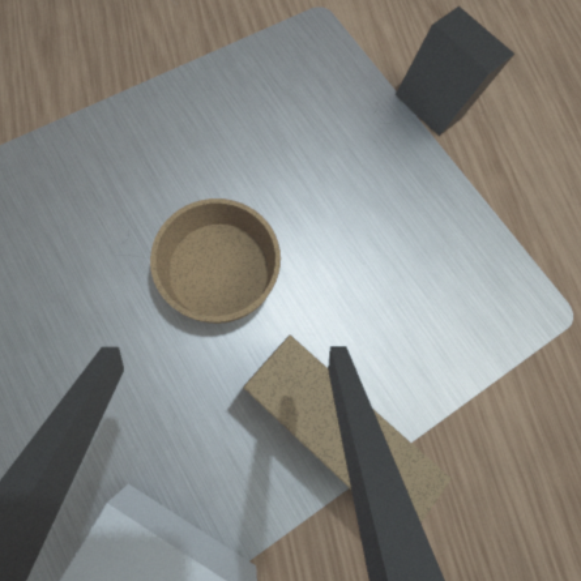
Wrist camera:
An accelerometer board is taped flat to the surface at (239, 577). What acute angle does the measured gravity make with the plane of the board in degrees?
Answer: 0
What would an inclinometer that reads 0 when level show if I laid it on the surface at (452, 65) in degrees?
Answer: 90
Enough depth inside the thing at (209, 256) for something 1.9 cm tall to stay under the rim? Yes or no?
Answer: yes
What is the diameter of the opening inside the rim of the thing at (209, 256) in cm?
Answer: 8.0
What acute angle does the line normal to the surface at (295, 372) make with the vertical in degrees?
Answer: 0
